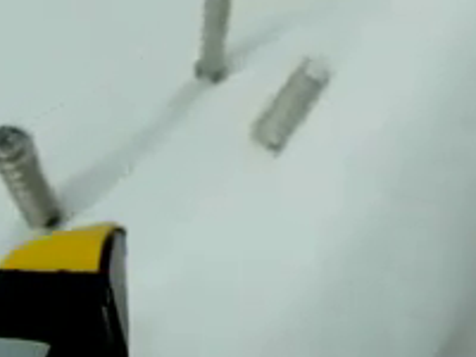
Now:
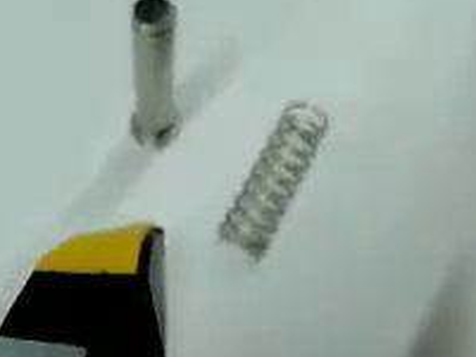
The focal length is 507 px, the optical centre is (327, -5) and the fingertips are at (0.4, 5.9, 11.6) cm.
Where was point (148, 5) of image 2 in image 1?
out of view
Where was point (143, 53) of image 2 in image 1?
[212, 12]
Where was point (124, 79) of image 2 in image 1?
[190, 43]
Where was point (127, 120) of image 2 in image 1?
[191, 67]
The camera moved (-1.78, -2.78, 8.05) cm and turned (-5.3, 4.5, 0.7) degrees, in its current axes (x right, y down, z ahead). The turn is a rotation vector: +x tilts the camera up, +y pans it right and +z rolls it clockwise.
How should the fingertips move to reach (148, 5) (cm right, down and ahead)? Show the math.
Match in image 1: out of view, so can't triangulate
Depth ≈ 12.1 cm
Right of the camera ≈ -4.5 cm
Down from the camera ≈ 0.3 cm
Offset = (right, down, depth) - fingertips = (-4.5, 0.3, 12.1) - (0.4, 5.9, 11.6) = (-4.9, -5.6, 0.5) cm
Between the fingers? no
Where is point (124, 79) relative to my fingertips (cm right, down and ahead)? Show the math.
Match in image 1: (190, 43)
Lens distortion: large, but it has little effect on this depth
Corrected for the turn = (190, 43) rotated by (5.3, -4.5, -0.7) degrees = (147, -2)
Shift in y = -2 - 79 = -81 px
Pixels from centre = -2 - (-5) = 3 px
Depth = (focal length · move down - pixels from centre · move ahead) / shift = (507 · (-2.78) - 3 · 8.05) / (-81) = (-1409.46 - 24.15) / (-81) = -1433.61 / (-81) = 17.7 cm
Right of the camera ≈ -7.6 cm
Down from the camera ≈ 3.2 cm
Offset = (right, down, depth) - fingertips = (-7.6, 3.2, 17.7) - (0.4, 5.9, 11.6) = (-8.0, -2.7, 6.1) cm
Between the fingers? no
